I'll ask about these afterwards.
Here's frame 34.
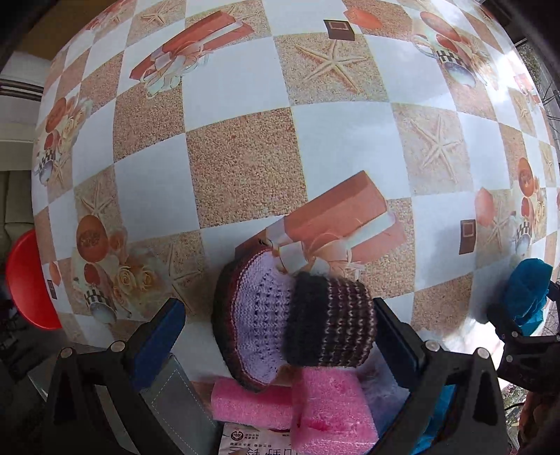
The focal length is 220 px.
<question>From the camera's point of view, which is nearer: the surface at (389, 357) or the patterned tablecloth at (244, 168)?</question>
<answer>the surface at (389, 357)</answer>
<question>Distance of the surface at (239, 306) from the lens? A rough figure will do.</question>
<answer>10cm</answer>
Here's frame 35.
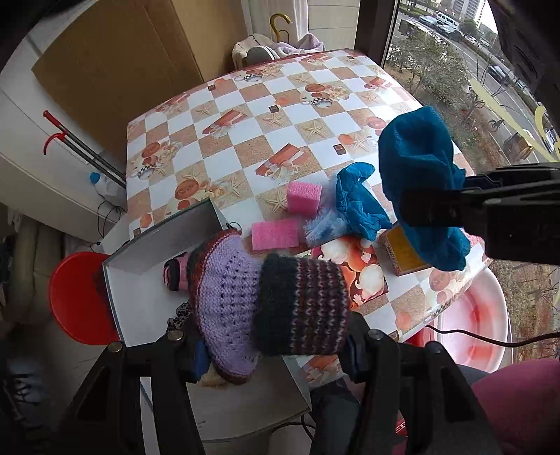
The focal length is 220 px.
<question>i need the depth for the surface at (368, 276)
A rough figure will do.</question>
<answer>25cm</answer>
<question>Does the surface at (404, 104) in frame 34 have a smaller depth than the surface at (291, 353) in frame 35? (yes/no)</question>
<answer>no</answer>
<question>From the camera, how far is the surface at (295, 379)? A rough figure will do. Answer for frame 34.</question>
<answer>13cm</answer>
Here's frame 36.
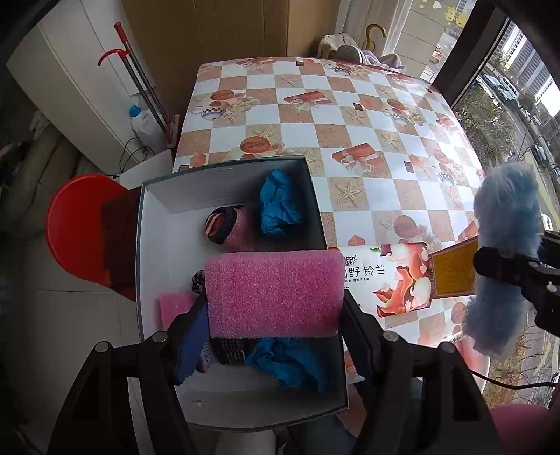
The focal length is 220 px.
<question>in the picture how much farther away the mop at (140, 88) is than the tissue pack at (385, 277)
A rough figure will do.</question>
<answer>30cm</answer>
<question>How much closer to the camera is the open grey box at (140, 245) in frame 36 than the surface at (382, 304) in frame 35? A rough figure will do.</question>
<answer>9cm</answer>
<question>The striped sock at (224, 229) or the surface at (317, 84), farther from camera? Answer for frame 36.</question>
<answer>the surface at (317, 84)</answer>
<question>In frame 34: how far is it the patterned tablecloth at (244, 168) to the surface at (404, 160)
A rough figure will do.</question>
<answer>10cm</answer>
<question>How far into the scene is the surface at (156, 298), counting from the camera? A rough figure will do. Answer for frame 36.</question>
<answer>23cm</answer>
